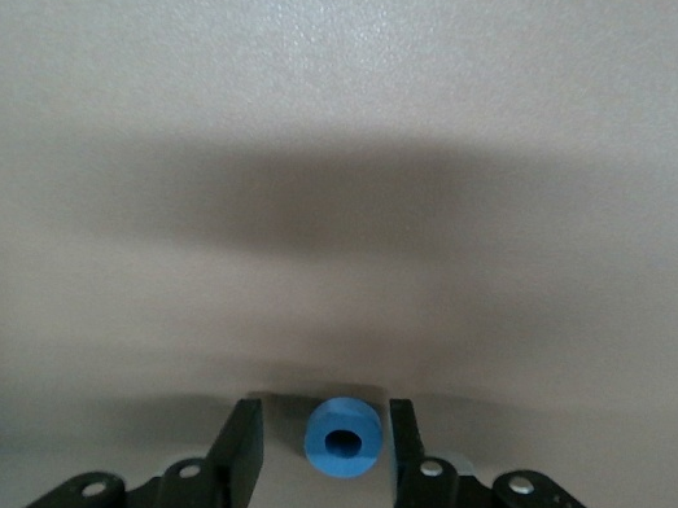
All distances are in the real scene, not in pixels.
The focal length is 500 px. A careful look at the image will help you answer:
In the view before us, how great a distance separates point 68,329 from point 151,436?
43mm

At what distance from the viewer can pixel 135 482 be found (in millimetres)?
171

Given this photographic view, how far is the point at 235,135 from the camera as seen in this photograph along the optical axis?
0.137 metres

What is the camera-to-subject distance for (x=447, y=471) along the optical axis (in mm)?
117

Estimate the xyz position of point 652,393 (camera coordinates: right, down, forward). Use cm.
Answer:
(10.2, 4.5, 16.0)

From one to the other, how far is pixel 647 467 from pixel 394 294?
10.9 centimetres

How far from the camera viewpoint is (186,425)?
0.538ft

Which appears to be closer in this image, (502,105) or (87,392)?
(502,105)

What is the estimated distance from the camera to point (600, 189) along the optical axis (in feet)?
0.463

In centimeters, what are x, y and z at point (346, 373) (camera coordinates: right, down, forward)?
(0.3, 3.7, 15.8)

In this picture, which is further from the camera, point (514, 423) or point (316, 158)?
point (514, 423)

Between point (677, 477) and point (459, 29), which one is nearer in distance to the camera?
point (459, 29)

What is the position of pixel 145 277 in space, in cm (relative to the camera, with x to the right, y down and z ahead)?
(-5.7, 0.7, 14.9)

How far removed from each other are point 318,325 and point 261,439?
1.71 inches

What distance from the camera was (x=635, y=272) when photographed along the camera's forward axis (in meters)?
0.148

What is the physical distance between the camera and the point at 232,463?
0.128 m

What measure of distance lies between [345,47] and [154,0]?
5.0 cm

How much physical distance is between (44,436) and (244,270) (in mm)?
88

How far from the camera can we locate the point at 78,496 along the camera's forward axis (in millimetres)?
108

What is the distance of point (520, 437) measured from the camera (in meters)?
0.165

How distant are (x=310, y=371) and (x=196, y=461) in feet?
0.152
